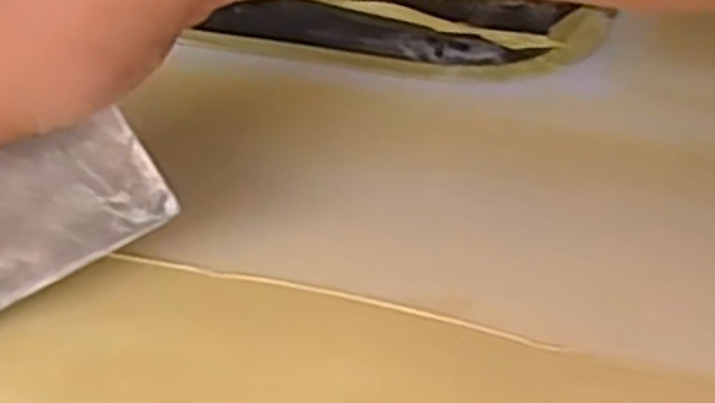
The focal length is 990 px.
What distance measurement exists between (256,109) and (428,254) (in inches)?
4.38

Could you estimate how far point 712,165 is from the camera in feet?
1.279

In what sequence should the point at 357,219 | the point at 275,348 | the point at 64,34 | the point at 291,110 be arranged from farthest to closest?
the point at 291,110 → the point at 357,219 → the point at 275,348 → the point at 64,34

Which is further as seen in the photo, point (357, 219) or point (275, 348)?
point (357, 219)

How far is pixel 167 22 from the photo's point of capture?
24.4 centimetres

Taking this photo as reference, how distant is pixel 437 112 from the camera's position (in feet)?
1.367

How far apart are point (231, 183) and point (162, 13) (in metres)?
0.148

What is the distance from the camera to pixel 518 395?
0.307 meters

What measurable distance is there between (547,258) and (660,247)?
43 mm

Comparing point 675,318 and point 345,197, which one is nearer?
point 675,318

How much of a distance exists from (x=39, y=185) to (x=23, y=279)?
0.030 metres

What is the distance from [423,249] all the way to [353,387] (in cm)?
6.2

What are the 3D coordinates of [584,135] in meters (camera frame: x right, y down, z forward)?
(0.093, -0.027, 0.402)

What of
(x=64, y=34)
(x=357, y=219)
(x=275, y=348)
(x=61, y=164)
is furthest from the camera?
(x=357, y=219)

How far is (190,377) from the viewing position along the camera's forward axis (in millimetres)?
318

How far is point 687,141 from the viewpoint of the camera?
15.80 inches

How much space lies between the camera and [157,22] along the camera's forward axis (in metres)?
0.242

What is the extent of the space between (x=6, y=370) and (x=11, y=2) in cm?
13.6

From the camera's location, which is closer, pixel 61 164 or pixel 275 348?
pixel 61 164

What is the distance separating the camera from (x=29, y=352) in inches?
12.88

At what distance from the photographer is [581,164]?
38.9 cm

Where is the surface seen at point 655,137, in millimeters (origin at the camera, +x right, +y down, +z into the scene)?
(123, -26, 404)

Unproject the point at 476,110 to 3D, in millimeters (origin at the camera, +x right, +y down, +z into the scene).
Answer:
(51, -39, 417)
